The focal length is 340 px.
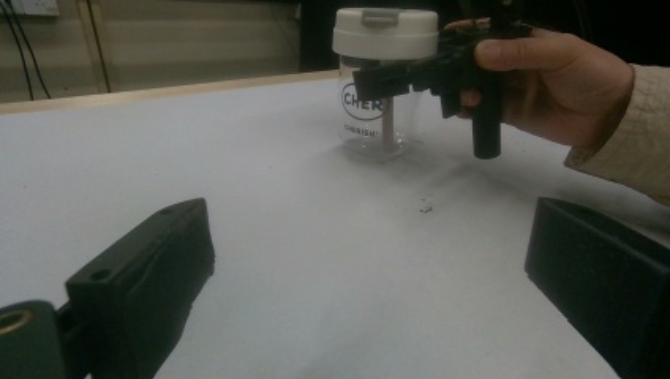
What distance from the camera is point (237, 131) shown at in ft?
1.127

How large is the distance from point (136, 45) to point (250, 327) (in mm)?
1479

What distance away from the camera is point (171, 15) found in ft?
4.366

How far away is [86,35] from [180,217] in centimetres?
147.8

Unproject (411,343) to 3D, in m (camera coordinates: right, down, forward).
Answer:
(0.037, 0.074, 0.165)

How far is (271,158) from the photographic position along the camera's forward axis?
0.305m

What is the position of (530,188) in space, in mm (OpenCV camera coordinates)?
(178, -1, 311)

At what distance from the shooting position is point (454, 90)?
0.245 meters

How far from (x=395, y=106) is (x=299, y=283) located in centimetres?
16.2

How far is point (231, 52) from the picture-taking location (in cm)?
158.5

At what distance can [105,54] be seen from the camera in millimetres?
1240

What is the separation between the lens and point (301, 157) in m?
0.315

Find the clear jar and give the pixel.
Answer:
(378, 114)

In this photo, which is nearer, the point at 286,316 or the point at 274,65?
the point at 286,316

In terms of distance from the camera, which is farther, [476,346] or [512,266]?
[512,266]

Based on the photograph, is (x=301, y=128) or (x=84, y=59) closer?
(x=301, y=128)

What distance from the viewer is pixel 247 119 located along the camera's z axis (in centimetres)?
37.1

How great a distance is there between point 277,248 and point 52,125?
26.1 cm
